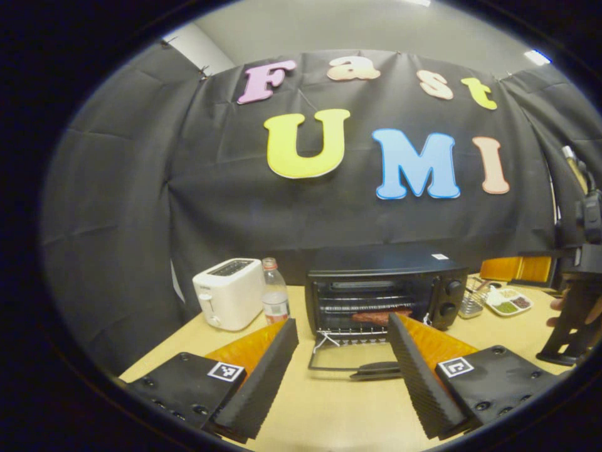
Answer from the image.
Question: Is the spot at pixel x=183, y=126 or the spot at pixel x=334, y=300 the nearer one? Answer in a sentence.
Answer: The spot at pixel x=334, y=300 is closer to the camera.

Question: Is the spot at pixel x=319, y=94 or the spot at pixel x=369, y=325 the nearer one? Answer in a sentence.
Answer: The spot at pixel x=369, y=325 is closer to the camera.

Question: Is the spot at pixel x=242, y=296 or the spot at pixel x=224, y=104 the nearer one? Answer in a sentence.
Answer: The spot at pixel x=242, y=296 is closer to the camera.

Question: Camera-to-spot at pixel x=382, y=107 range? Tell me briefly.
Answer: About 689 mm.

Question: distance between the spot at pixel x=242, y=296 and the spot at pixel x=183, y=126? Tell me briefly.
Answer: approx 1032 mm

